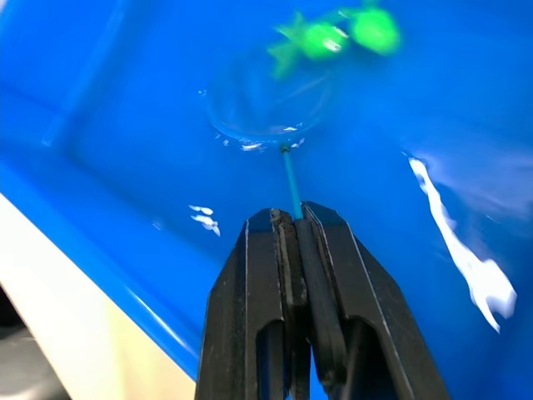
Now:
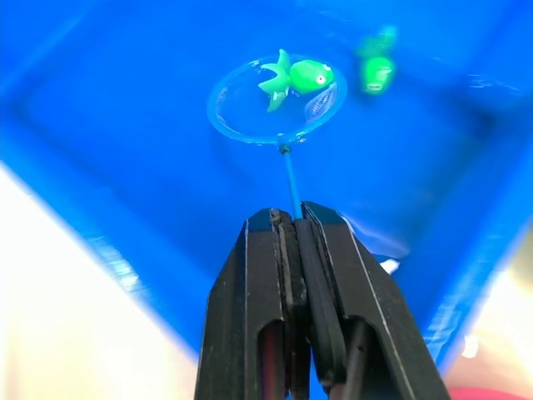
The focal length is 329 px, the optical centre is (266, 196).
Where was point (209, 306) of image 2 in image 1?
on the gripper
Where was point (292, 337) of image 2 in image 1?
on the gripper
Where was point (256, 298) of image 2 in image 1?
on the gripper
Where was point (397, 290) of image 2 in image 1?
on the gripper
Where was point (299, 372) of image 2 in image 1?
on the gripper
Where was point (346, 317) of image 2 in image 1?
on the gripper
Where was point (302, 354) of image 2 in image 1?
on the gripper
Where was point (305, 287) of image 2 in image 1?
on the gripper
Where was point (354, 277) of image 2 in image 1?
on the gripper
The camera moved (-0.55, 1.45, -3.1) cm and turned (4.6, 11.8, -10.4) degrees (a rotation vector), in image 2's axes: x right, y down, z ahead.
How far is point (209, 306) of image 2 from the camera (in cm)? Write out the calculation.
Match in image 1: it moves with the camera, so can't triangulate
Estimated depth ~ 6.0 cm
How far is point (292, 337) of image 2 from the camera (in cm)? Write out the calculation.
Match in image 1: it moves with the camera, so can't triangulate
Estimated depth ~ 6.0 cm
